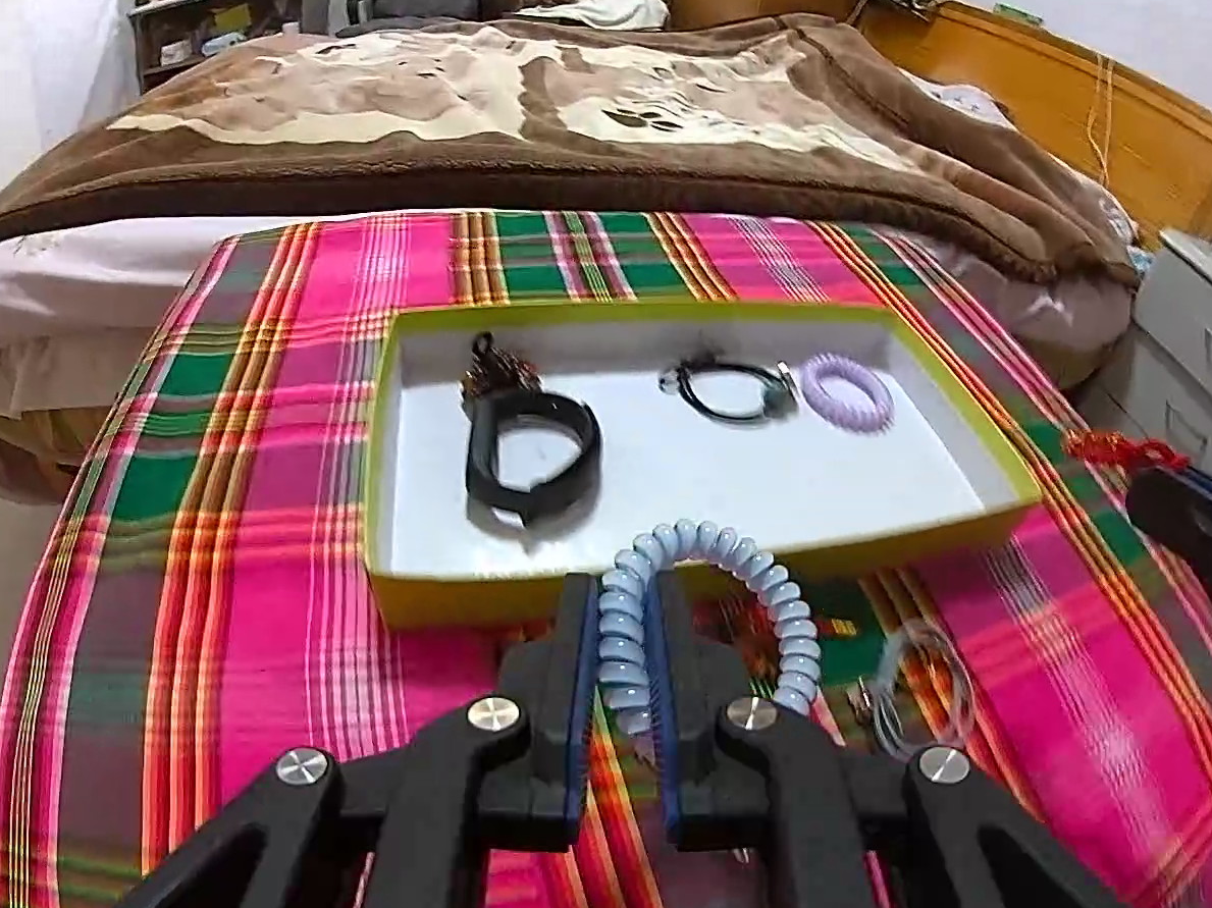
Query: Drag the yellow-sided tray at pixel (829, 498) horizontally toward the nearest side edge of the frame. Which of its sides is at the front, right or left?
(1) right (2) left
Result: (1) right
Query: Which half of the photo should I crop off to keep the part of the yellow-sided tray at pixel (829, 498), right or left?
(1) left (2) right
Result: (1) left
